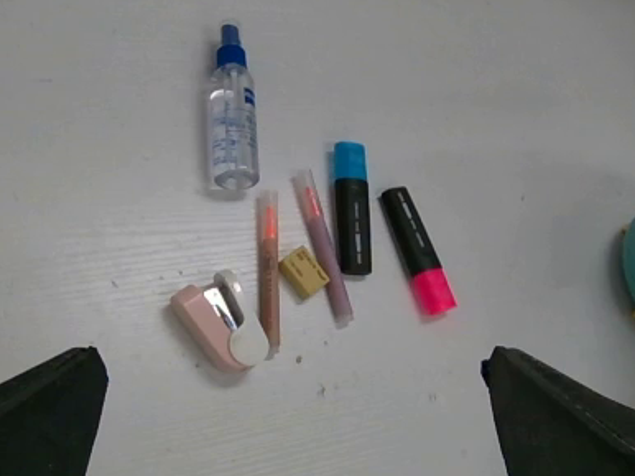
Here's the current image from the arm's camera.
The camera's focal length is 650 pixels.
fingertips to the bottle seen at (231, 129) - 32.2 cm
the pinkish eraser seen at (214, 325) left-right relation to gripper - left
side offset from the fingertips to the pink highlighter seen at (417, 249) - 8.1 cm to the right
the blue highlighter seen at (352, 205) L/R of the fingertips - right
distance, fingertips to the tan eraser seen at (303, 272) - 30.2 cm
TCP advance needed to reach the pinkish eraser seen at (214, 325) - 15.3 cm
